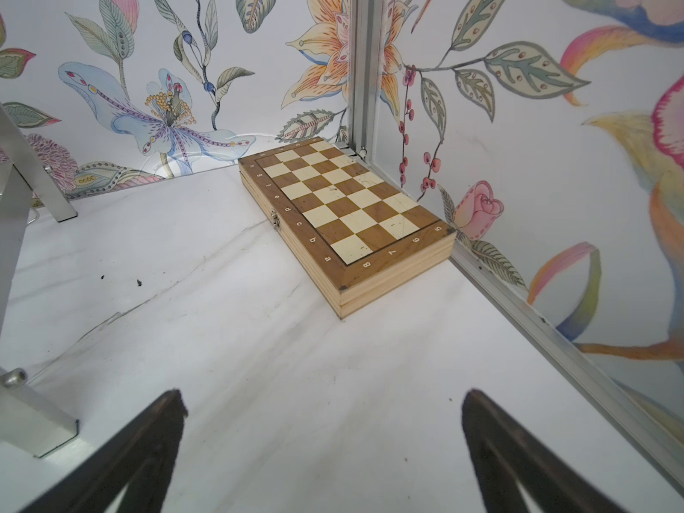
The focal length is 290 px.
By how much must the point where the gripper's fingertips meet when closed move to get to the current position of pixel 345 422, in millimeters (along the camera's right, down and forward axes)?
(10, 47, 82)

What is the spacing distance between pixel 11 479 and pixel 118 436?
0.171 m

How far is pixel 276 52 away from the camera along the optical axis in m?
0.389

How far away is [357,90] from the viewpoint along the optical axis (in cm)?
43.6

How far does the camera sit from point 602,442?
177 millimetres

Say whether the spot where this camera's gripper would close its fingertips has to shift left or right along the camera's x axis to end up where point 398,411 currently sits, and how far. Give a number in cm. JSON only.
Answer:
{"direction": "right", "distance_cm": 4.3}

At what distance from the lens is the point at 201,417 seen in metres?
0.176

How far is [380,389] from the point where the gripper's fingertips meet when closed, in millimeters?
107

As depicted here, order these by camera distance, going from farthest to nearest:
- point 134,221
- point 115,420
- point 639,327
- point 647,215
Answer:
point 134,221, point 639,327, point 647,215, point 115,420

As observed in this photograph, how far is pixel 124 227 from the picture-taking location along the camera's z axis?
11.94 inches

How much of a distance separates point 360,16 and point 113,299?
43.2 cm

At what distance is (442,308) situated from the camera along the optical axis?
0.237 meters

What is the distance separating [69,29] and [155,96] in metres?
0.099

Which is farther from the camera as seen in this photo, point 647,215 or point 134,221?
point 134,221

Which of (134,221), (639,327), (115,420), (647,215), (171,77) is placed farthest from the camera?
(171,77)

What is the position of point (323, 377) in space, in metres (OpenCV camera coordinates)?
(-0.013, 0.076, 0.196)

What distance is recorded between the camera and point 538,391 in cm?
19.5

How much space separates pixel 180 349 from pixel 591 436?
26.3cm

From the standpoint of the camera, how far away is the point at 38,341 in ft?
0.675

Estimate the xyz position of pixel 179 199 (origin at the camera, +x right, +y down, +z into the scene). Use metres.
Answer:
(-0.205, -0.068, 0.342)

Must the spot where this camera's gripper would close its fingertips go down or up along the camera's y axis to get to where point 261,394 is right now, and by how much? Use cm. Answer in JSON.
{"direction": "down", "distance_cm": 3.8}

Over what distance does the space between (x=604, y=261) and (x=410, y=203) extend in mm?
148

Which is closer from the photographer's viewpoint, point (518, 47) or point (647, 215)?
point (647, 215)

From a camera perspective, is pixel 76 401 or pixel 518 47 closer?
pixel 76 401

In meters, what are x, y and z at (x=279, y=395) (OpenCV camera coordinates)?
(-0.041, 0.084, 0.187)

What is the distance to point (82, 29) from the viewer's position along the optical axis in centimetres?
29.8
